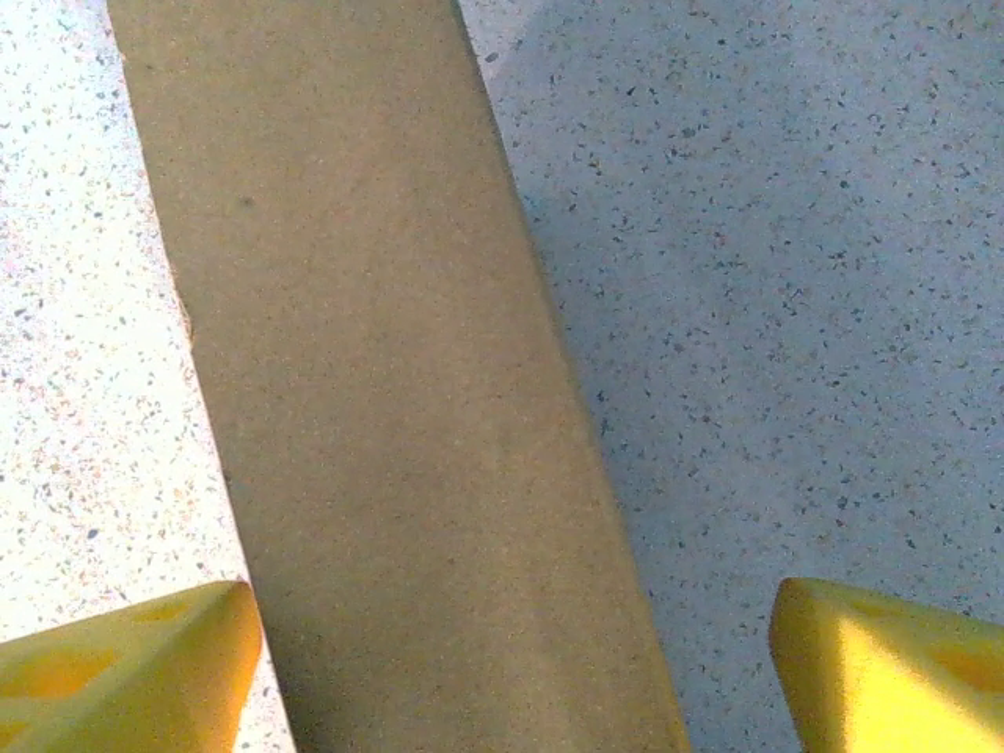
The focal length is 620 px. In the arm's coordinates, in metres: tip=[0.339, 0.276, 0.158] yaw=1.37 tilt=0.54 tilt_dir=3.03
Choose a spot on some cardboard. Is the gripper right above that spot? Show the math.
Cardboard: at (441, 563)
Spot straight below the gripper: (513, 610)
Offset right in the image ≈ -0.008 m
Offset up in the image ≈ 0.010 m
Image right, in the arm's axes = (cos(yaw), sin(yaw)) = (cos(1.37), sin(1.37)) = (0.199, 0.980)
Image up, in the arm's axes = (-sin(yaw), cos(yaw)) = (-0.980, 0.199)
Move = offset right * image right + offset up * image up = -0.008 * (0.199, 0.980) + 0.010 * (-0.980, 0.199) = (-0.011, -0.006) m
Target = tip + move = (0.339, 0.276) + (-0.011, -0.006) = (0.328, 0.270) m
Distance to move = sqrt((-0.011)^2 + (-0.006)^2) = 0.013 m
Lined up (within 0.02 m)? 0.013 < 0.02, so yes
